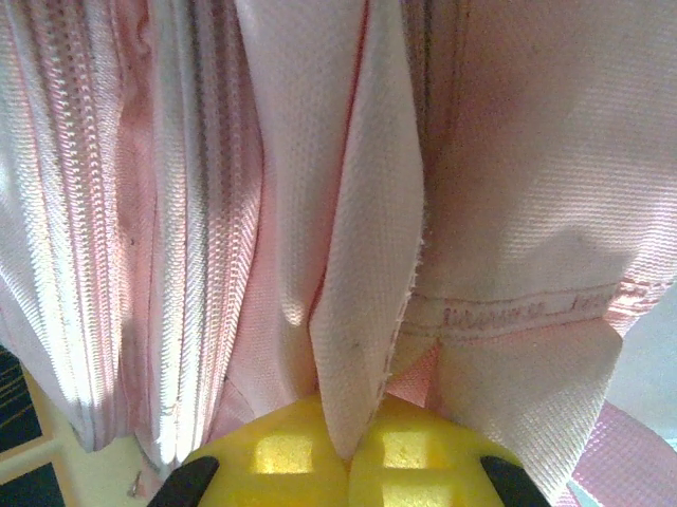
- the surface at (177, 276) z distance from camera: 9.4 cm
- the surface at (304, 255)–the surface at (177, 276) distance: 3.8 cm
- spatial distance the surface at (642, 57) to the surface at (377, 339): 6.5 cm
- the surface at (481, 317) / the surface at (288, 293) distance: 3.9 cm
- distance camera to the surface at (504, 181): 7.7 cm
